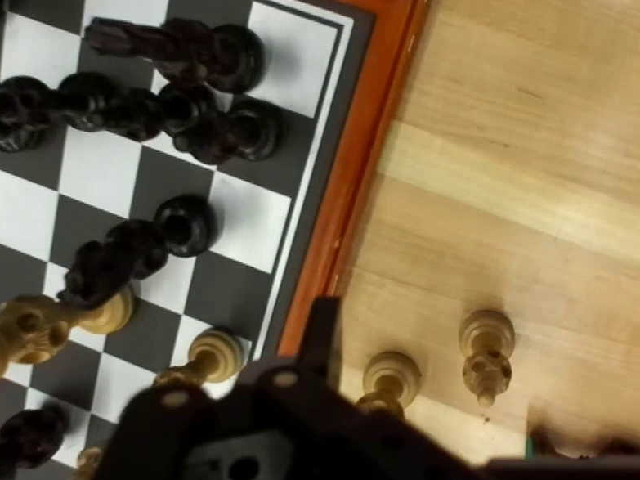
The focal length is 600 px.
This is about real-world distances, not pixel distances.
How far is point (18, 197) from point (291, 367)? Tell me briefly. Best guess: 26.6 cm.
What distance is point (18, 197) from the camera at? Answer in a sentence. Its depth is about 33.5 cm.
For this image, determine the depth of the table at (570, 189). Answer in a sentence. I'd estimate 26.7 cm.
